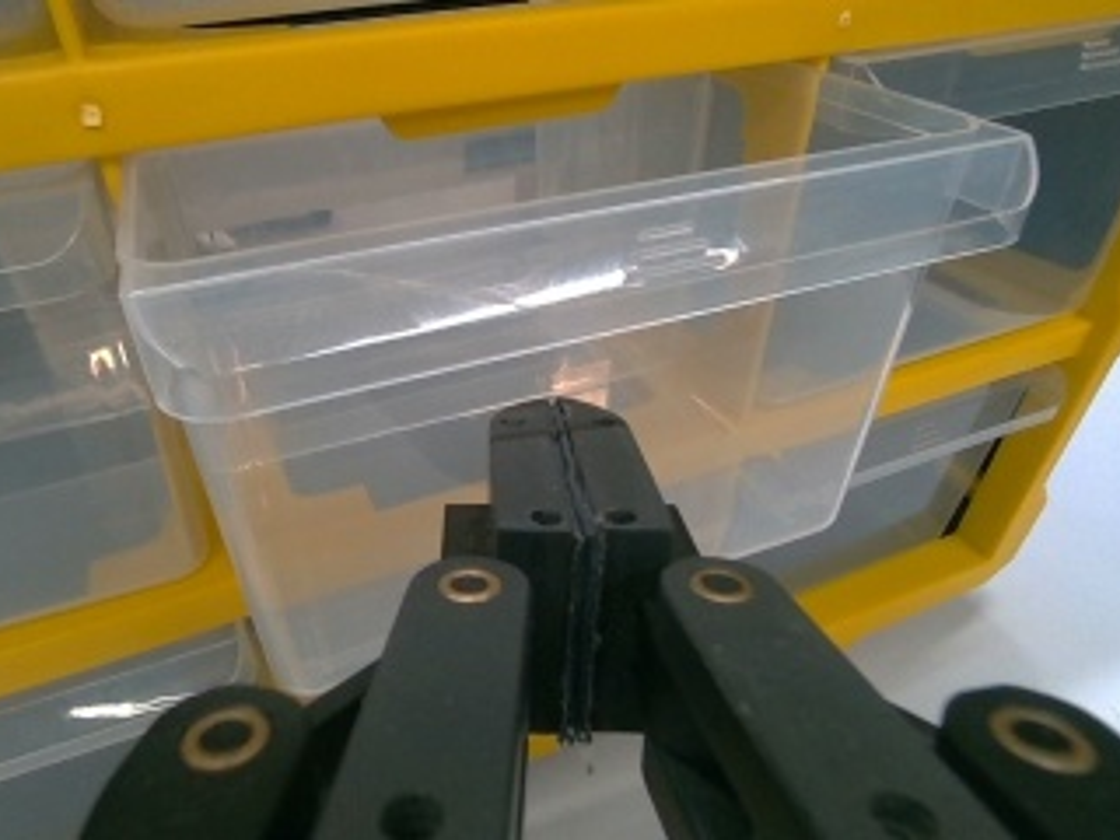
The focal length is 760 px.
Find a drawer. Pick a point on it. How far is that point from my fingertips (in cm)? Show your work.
Where the fingertips would meet: at (543, 464), depth ≈ 11.2 cm
Drawer: at (929, 446), depth ≈ 21.5 cm
Ahead = object depth - fingertip depth = 21.5 - 11.2 = 10.3 cm
Right of the fingertips ≈ 12.0 cm
Down from the fingertips ≈ 0.1 cm
Total distance = √(ahead² + right² + down²) = √(10.3² + 12.0² + 0.1²) = 15.8 cm
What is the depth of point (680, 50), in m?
0.124
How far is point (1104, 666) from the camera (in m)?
0.262
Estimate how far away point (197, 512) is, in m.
0.144
